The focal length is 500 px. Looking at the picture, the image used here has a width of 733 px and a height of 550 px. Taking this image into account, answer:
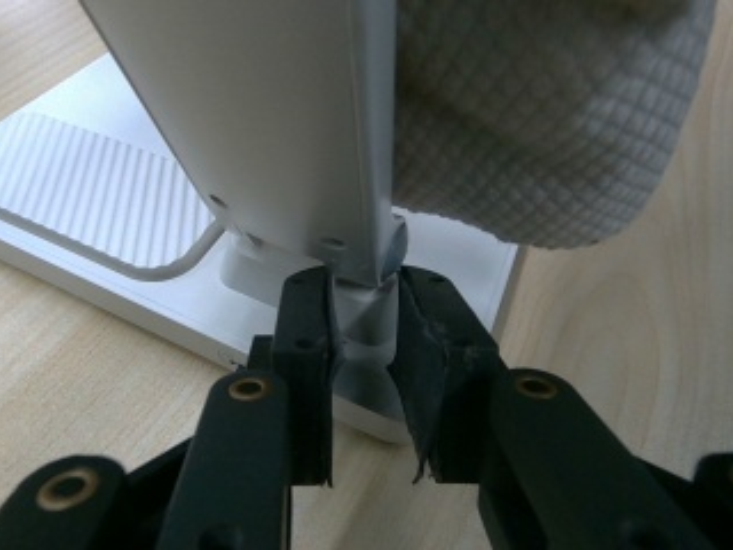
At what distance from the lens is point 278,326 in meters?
0.079

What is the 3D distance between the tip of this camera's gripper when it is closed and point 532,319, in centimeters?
5.6

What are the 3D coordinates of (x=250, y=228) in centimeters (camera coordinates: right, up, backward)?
(-2.2, 0.9, -9.2)

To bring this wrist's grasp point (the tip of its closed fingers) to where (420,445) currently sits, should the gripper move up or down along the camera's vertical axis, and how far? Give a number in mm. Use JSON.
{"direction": "down", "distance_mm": 20}

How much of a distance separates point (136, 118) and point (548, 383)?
0.153m

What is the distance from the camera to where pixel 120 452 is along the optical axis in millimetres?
114

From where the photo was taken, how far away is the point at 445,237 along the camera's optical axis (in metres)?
0.137

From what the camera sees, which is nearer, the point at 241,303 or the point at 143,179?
the point at 241,303

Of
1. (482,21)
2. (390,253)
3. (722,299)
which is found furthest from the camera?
(722,299)

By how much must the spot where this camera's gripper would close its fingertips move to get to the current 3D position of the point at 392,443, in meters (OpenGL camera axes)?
(0.006, -0.031, -0.001)

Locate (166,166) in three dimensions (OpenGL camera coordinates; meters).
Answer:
(-0.059, 0.032, -0.142)

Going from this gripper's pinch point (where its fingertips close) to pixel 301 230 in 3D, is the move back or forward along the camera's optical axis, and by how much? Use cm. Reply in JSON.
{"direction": "back", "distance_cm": 2.9}

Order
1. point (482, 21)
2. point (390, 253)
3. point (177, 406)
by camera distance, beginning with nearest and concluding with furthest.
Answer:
point (482, 21), point (390, 253), point (177, 406)

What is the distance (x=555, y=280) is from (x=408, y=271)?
2.82 inches

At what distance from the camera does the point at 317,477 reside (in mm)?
74

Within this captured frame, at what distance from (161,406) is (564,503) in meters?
0.100

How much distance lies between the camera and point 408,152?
0.070 m

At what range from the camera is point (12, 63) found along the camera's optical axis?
8.21 inches

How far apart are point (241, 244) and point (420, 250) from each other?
0.050 metres

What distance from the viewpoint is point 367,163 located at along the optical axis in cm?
6.3

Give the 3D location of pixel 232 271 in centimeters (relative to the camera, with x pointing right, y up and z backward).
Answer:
(-3.1, 0.1, -11.4)

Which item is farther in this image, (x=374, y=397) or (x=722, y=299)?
(x=722, y=299)

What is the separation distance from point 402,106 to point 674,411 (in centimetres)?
11.3

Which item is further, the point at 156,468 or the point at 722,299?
the point at 722,299

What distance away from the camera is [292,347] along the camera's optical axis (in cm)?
7.3

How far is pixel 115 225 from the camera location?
0.128 metres
